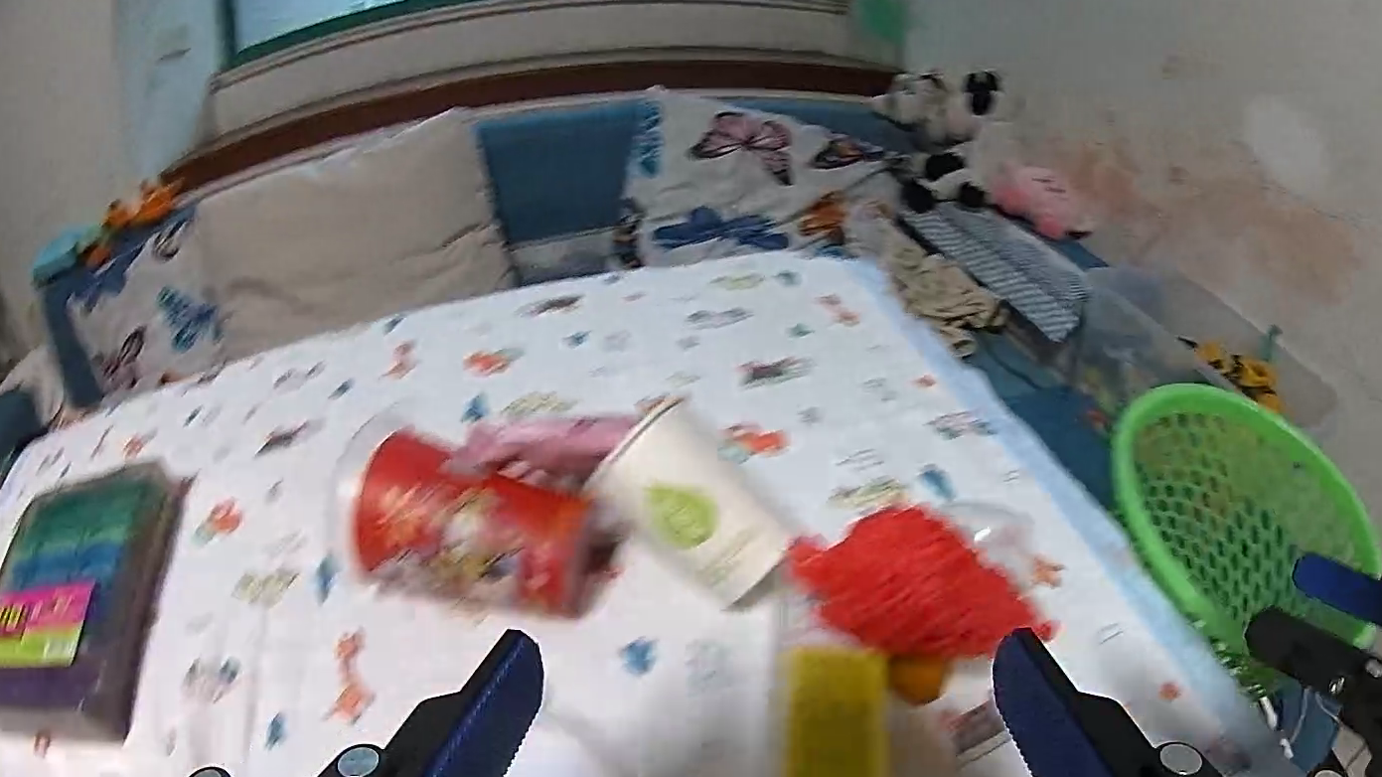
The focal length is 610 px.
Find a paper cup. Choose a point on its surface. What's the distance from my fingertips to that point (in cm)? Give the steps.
Where the fingertips would meet: pixel (761, 629), depth ≈ 13.1 cm
Paper cup: pixel (668, 481), depth ≈ 25.5 cm
Ahead = object depth - fingertip depth = 25.5 - 13.1 = 12.4 cm
Right of the fingertips ≈ -3.9 cm
Down from the fingertips ≈ -3.0 cm
Distance = sqrt(ahead^2 + right^2 + down^2) = sqrt(12.4^2 + (-3.9)^2 + (-3.0)^2) = 13.3 cm
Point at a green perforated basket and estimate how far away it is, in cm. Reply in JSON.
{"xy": [1225, 495], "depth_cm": 45.4}
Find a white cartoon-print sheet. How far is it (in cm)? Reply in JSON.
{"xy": [276, 661], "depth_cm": 23.5}
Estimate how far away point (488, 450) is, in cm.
25.1
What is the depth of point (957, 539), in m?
0.208
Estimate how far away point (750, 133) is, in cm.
108.7
